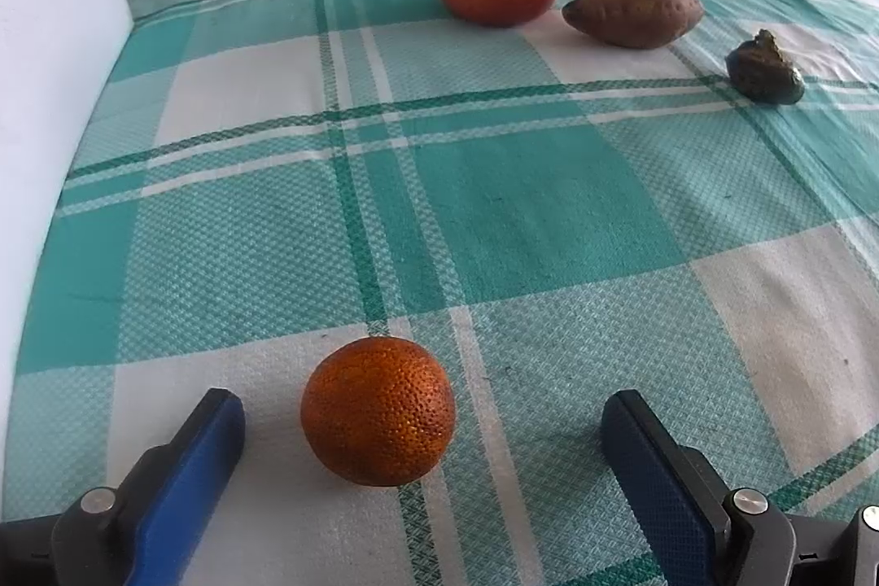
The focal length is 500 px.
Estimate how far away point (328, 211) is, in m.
0.159
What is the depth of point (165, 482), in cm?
7.6
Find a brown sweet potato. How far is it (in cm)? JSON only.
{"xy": [635, 10], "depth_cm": 20.4}
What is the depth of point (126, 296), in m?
0.141
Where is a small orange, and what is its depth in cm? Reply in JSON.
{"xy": [377, 411], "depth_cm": 9.1}
